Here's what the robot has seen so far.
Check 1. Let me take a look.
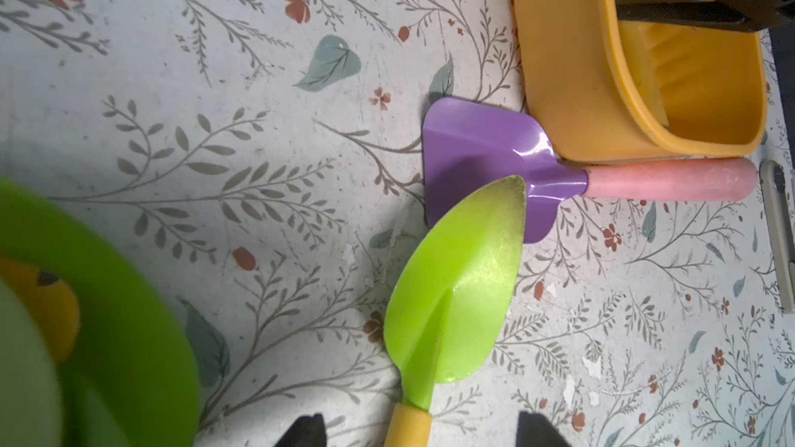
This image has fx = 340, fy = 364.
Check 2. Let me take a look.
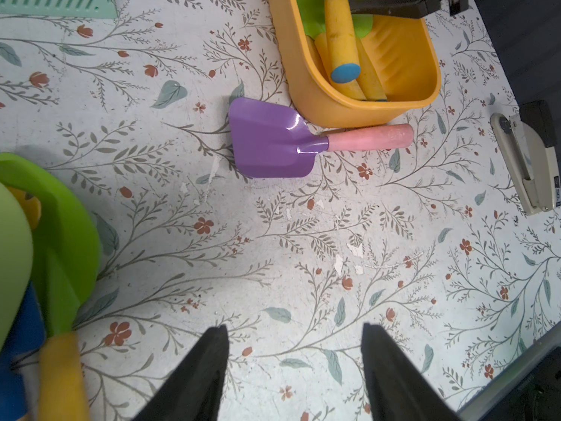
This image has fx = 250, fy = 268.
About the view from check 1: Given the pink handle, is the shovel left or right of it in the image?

left

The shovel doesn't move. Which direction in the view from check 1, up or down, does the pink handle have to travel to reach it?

down

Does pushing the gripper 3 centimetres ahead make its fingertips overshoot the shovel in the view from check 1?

no

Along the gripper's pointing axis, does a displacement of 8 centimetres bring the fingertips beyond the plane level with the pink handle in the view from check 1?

no

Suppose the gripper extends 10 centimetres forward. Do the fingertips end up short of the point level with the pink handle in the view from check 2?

yes

